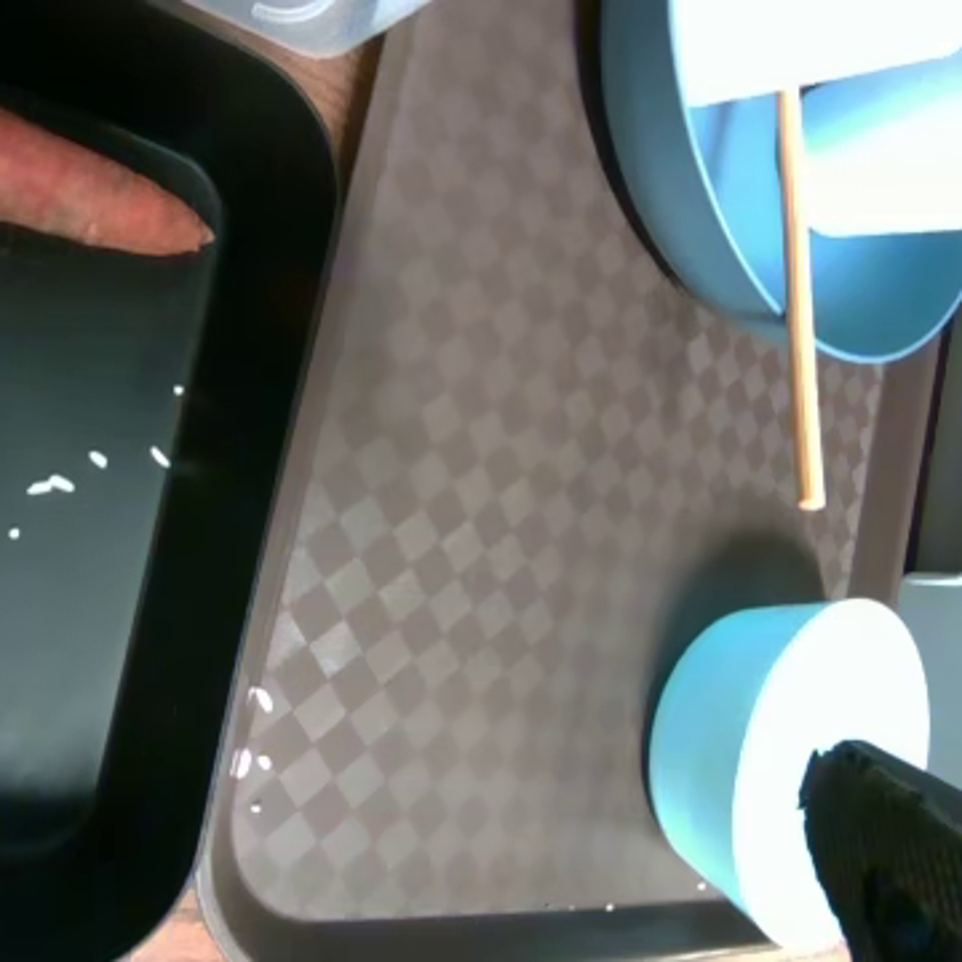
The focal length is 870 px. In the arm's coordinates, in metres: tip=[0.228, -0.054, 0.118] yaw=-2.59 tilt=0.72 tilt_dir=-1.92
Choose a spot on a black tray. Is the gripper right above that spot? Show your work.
Black tray: pixel (70, 639)
Going straight down, the gripper lands at: (83, 617)
Error right in the picture: about -0.003 m
Error up in the picture: about -0.004 m
Picture right, in the arm's axes = (cos(yaw), sin(yaw)) = (cos(-2.59), sin(-2.59)) = (-0.852, -0.524)
Picture up, in the arm's axes = (-sin(yaw), cos(yaw)) = (0.524, -0.852)
Move = error right * picture right + error up * picture up = -0.003 * (-0.852, -0.524) + (-0.004) * (0.524, -0.852) = (0.000, 0.005) m
Goal = tip + move = (0.228, -0.054) + (0.000, 0.005) = (0.228, -0.049) m
Distance to move = sqrt(0.000^2 + 0.005^2) = 0.005 m
Lined up (within 0.02 m)? 0.005 < 0.02, so yes
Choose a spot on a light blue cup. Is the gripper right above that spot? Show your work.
Light blue cup: pixel (794, 680)
Going straight down, the gripper lands at: (83, 617)
Error right in the picture: about 0.207 m
Error up in the picture: about -0.032 m
Picture right, in the arm's axes = (cos(yaw), sin(yaw)) = (cos(-2.59), sin(-2.59)) = (-0.852, -0.524)
Picture up, in the arm's axes = (-sin(yaw), cos(yaw)) = (0.524, -0.852)
Move = error right * picture right + error up * picture up = 0.207 * (-0.852, -0.524) + (-0.032) * (0.524, -0.852) = (-0.193, -0.081) m
Goal = tip + move = (0.228, -0.054) + (-0.193, -0.081) = (0.035, -0.135) m
Distance to move = sqrt((-0.193)^2 + (-0.081)^2) = 0.209 m
Lined up (within 0.02 m)? 0.209 >= 0.02, so no
